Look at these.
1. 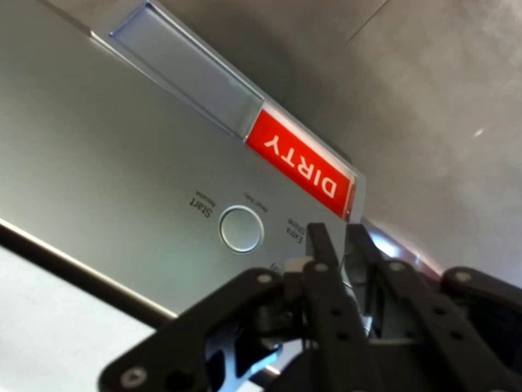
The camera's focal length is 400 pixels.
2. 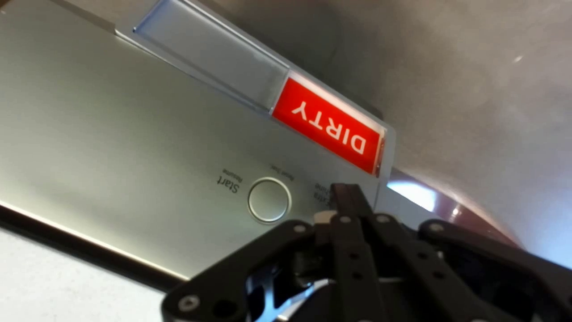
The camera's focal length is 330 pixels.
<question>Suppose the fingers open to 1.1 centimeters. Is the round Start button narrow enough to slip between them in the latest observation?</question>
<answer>no</answer>
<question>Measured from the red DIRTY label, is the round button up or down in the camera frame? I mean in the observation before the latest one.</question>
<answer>down</answer>
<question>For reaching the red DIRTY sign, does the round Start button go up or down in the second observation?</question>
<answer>up</answer>
